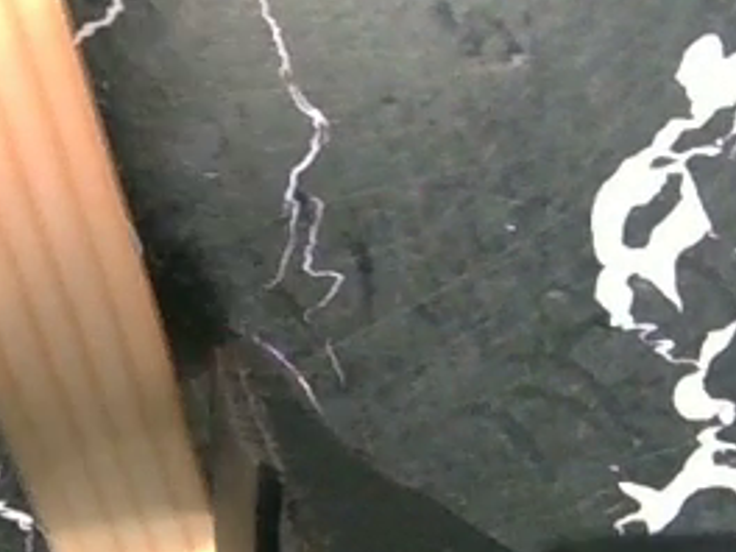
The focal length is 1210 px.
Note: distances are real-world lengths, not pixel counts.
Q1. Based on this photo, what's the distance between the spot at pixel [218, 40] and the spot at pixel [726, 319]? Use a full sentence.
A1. The distance from the spot at pixel [218, 40] to the spot at pixel [726, 319] is 0.087 m.

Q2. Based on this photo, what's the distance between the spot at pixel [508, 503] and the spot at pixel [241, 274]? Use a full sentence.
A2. The distance from the spot at pixel [508, 503] to the spot at pixel [241, 274] is 0.063 m.

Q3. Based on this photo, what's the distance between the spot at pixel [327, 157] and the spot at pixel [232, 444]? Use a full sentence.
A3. The distance from the spot at pixel [327, 157] to the spot at pixel [232, 444] is 0.037 m.

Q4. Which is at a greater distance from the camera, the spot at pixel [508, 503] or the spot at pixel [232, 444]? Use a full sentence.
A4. Comparing the spot at pixel [232, 444] and the spot at pixel [508, 503], the more distant object is the spot at pixel [508, 503].

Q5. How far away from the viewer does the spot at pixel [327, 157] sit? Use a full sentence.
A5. The camera depth at the spot at pixel [327, 157] is 0.145 m.

